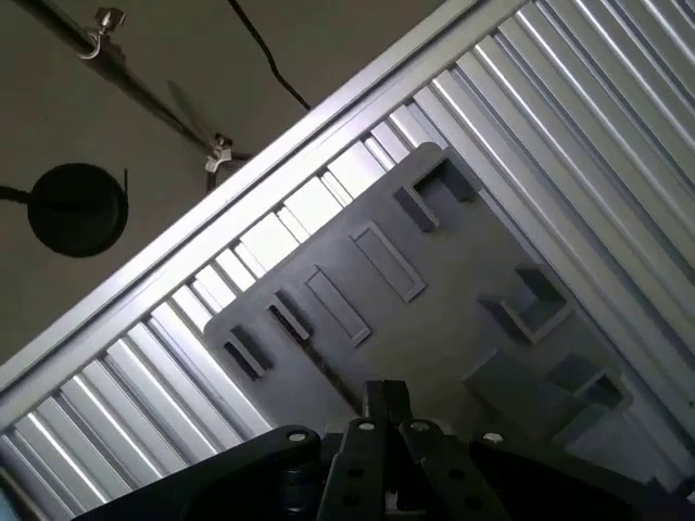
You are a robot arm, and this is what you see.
1. Report the depth value at pixel (x=588, y=181). Reply in plain English.
Close to 30.5 centimeters.
2. distance the flat grey plastic fixture plate at (x=434, y=315) and pixel (x=542, y=152)
Reply in plain English.
14.0 centimeters or so.
3. distance pixel (x=234, y=203) and pixel (x=660, y=388)
Reply in plain English.
Close to 33.2 centimeters.
4. Which of pixel (x=257, y=62) and pixel (x=234, y=203) is the camera farther from? Reply in plain English.
Pixel (x=257, y=62) is the farther one.
5. Could you estimate how far the flat grey plastic fixture plate at (x=434, y=315) is from the camera? Reply in plain English.
That's 29.3 centimeters.
6. What's the distance to pixel (x=542, y=152) from the camera position? Reply in plain English.
Pixel (x=542, y=152) sits about 30.4 centimeters away.
7. How far away does pixel (x=673, y=464) sit from the point where this was shot? Reply in plain English.
Maybe 30.6 centimeters.
